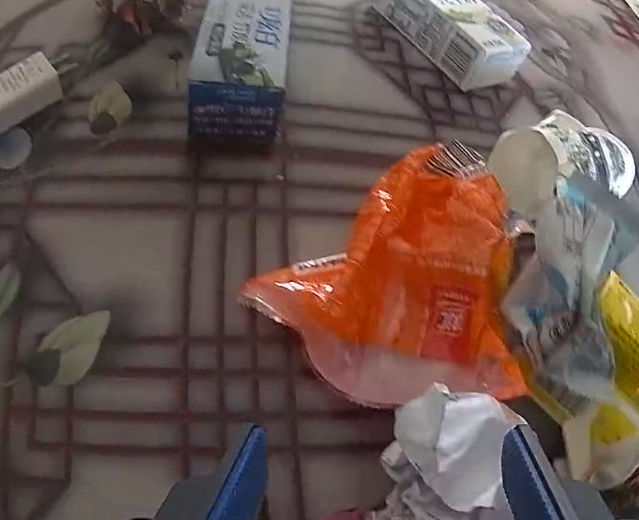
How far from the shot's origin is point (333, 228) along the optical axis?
9.44 inches

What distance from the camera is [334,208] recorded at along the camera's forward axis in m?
0.246

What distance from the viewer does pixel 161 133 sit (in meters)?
0.251

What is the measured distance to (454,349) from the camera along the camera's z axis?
191 millimetres

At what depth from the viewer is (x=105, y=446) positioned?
173mm

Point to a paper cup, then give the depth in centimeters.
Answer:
(559,161), 23.5 centimeters

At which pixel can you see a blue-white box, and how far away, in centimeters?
[242, 45], 23.9 centimeters

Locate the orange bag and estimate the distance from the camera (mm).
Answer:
(411, 292), 191 mm

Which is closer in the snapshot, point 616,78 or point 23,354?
point 23,354

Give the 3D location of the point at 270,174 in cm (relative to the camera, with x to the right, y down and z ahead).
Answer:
(-2.5, -4.3, 24.9)

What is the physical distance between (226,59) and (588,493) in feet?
0.756

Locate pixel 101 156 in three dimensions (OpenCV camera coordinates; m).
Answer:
(-0.111, -0.053, 0.237)

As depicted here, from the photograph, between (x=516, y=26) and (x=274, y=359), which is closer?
(x=274, y=359)

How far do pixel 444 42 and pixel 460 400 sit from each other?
242 millimetres

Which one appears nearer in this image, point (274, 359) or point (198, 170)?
point (274, 359)

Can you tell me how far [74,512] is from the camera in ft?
0.516

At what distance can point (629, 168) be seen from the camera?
26.5 cm

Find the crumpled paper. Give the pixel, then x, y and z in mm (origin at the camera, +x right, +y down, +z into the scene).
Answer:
(452, 466), at (39, 62, 140)

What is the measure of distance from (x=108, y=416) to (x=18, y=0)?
0.317m

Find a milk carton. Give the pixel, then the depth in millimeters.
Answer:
[452, 21], 289 millimeters

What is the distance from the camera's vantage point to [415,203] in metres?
0.194

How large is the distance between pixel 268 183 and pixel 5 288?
13.5cm

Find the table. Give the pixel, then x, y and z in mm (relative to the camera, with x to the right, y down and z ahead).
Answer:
[98,268], at (-98, 2, 208)
